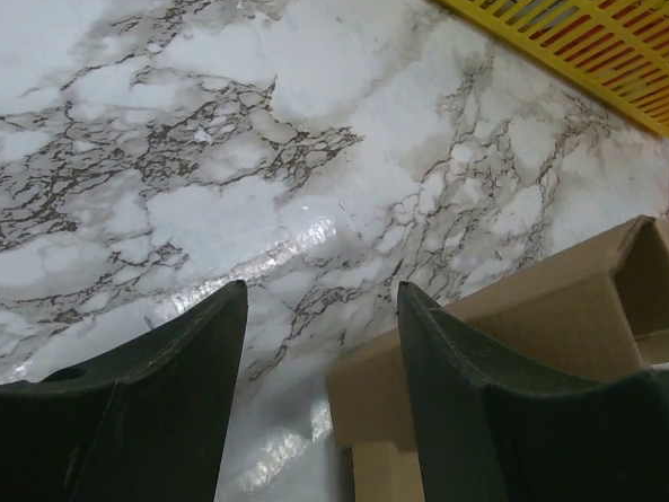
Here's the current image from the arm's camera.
<question>Camera-relative depth: does the basket at (612, 23) move closer or farther to get to the box at (604, 310)?</question>
<answer>closer</answer>
<question>To place the basket at (612, 23) at the box at (604, 310), would a person move it down or up in the picture?</question>
<answer>down</answer>
<question>Is the basket at (612, 23) over to the left of my hand? Return a boolean.</question>
<answer>false</answer>
<question>Tell me if the gripper is on the right or left side of the box at (604, 310) as shown in the photo.</question>
<answer>left</answer>
